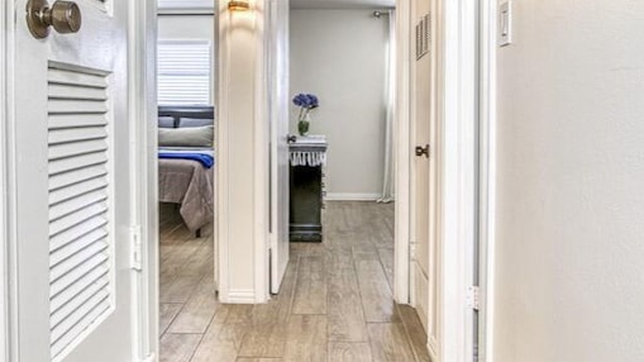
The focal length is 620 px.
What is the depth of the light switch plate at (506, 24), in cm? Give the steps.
Endpoints: (505, 1), (504, 47)
True size ≈ 12.5 cm
Size in the image = √((505 − 504)² + (47 − 1)²) = 46 px
Depth = focal length × true size ÷ size in the image = 620 × 12.5 ÷ 46 = 168.5 cm
